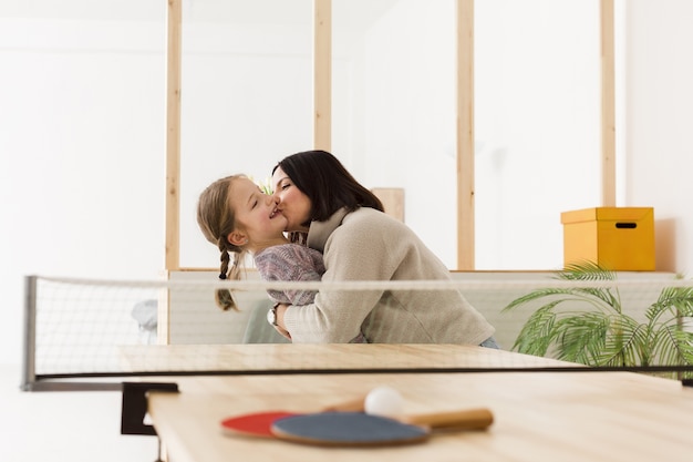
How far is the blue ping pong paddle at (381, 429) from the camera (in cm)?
93.1
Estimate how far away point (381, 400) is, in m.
1.02
